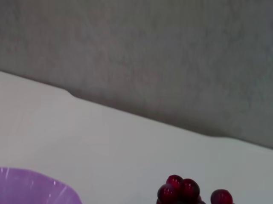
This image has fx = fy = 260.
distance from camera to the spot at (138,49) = 54.1 centimeters.
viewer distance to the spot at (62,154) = 40.8 centimeters.
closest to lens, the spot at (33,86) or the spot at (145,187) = The spot at (145,187).
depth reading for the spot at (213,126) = 53.9 centimeters.
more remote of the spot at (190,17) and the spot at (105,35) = The spot at (105,35).
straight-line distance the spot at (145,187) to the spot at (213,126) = 23.9 centimeters.
